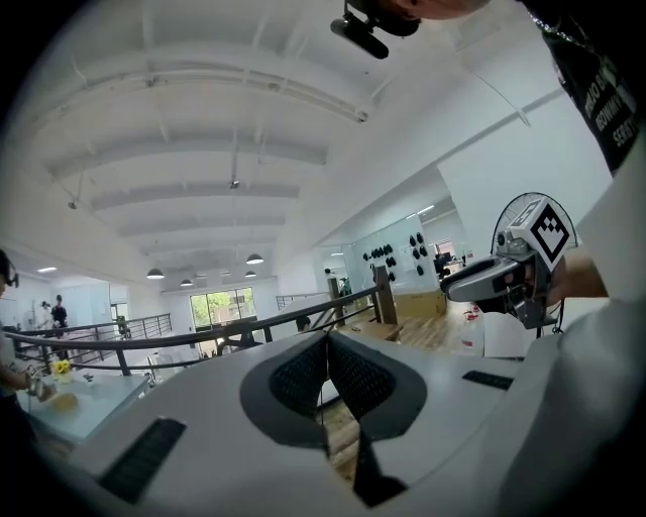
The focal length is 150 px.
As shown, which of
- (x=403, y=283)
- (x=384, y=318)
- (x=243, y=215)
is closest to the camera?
(x=384, y=318)

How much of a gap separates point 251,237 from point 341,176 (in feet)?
13.667

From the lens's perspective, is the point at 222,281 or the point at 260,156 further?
the point at 222,281

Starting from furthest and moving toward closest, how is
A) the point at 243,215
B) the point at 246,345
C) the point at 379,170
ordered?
the point at 243,215 → the point at 379,170 → the point at 246,345

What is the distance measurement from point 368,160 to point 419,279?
9.544 ft

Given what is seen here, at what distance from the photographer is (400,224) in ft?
11.951

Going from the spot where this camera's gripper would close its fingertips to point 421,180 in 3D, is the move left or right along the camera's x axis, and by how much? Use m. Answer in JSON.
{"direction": "right", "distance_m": 1.211}

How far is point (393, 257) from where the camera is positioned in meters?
3.915

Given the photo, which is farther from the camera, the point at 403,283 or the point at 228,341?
the point at 403,283

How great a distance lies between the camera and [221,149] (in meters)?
1.812

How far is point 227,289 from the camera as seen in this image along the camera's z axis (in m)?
5.716

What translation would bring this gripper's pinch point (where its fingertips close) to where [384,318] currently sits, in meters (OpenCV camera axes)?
(0.845, 0.831, 1.910)

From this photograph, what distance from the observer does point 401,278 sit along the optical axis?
12.312 feet

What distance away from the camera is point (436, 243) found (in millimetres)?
5784

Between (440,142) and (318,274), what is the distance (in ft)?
12.516

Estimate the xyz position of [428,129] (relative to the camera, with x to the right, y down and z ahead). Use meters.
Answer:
(1.093, -1.344, 1.134)

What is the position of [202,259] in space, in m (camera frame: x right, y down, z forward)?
(-4.983, 0.079, 5.251)

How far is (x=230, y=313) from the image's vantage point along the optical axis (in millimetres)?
5574

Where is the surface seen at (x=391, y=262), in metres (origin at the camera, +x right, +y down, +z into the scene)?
(1.828, 0.137, 3.989)

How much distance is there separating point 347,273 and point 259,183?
11.866ft

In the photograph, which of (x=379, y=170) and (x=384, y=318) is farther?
(x=384, y=318)

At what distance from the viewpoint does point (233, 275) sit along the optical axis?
588.3 centimetres

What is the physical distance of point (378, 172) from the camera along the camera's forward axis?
1.837 metres

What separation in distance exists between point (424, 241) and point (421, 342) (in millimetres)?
2256

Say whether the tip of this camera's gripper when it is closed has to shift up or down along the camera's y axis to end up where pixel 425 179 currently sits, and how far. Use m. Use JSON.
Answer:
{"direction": "up", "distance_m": 1.070}

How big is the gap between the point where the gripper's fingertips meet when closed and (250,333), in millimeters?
1065

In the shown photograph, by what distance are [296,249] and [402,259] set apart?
2.959 metres
